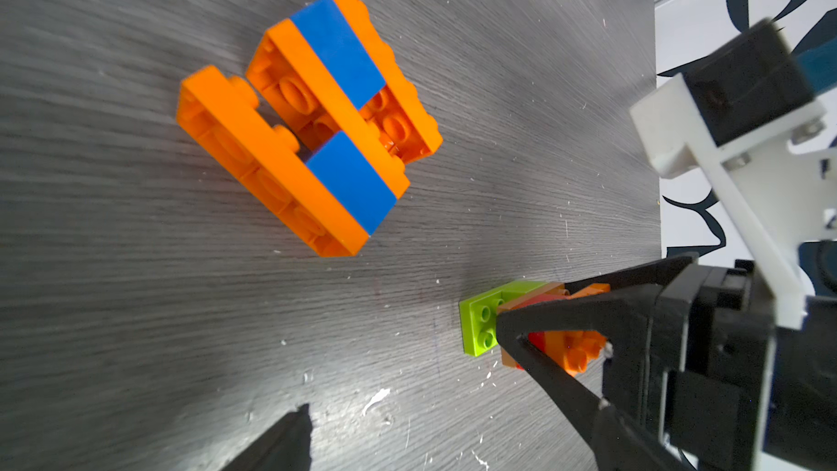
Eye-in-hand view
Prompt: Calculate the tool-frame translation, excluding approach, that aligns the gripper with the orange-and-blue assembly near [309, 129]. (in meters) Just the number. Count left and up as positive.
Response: [0.054, 0.075]

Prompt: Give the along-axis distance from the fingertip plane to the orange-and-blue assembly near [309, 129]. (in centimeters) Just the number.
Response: 6.8

